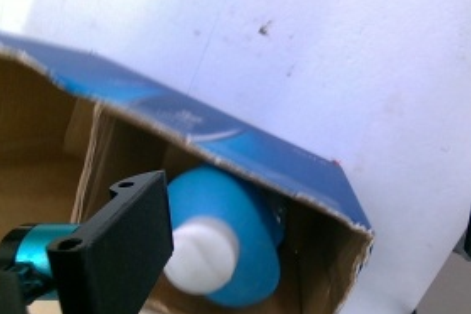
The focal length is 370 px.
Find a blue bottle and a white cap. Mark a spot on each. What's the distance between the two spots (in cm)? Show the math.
Blue bottle: at (227, 235), depth ≈ 16.6 cm
White cap: at (198, 254), depth ≈ 16.2 cm
Gap across the image ≈ 1.4 cm
Depth gap = 16.6 - 16.2 = 0.4 cm
Straight-line distance = sqrt(gap across the image^2 + depth gap^2) = sqrt(1.4^2 + 0.4^2) = 1.5 cm
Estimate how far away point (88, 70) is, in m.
0.23
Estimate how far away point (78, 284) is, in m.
0.07
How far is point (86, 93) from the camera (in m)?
0.17
